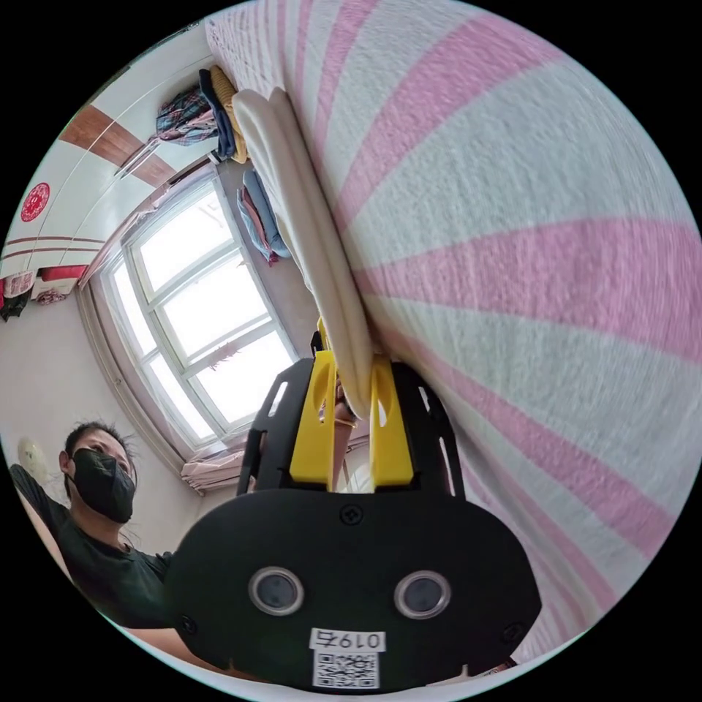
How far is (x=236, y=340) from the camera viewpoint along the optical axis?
186.5cm

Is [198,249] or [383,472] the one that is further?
[198,249]

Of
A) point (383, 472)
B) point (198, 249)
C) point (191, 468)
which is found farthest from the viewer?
point (191, 468)

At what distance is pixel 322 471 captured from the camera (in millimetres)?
61

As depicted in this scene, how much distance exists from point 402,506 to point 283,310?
70.44 inches

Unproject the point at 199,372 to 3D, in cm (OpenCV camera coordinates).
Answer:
(-174.6, 18.5, 192.6)

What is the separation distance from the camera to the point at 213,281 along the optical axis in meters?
1.671

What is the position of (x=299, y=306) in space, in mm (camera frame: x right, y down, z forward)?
(-455, -421, 1656)

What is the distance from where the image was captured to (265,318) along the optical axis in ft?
6.039

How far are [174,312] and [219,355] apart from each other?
2.391ft

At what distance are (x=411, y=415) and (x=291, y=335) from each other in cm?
176.5

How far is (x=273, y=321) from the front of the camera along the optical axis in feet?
5.522

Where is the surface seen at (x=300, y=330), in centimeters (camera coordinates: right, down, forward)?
(-46.0, -22.5, 172.1)

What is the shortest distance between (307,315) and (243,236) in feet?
2.954

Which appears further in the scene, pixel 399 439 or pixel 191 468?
pixel 191 468

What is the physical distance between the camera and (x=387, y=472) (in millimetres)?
61

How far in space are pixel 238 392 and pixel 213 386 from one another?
1.053ft

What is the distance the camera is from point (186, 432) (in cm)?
199.9

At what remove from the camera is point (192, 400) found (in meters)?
1.965

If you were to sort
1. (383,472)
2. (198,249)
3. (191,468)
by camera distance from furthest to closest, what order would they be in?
(191,468), (198,249), (383,472)

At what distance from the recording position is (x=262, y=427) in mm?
73

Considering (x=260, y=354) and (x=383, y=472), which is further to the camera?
(x=260, y=354)

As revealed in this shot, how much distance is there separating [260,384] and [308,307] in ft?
3.548
